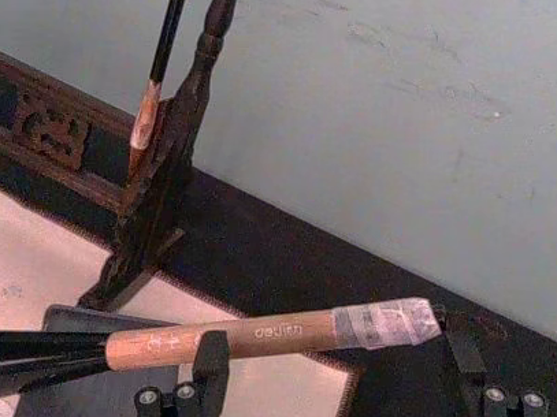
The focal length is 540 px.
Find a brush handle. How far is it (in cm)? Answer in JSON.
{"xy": [401, 321], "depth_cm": 16.1}
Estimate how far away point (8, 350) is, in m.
0.190
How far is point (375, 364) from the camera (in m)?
0.357
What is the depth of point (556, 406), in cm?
38.4
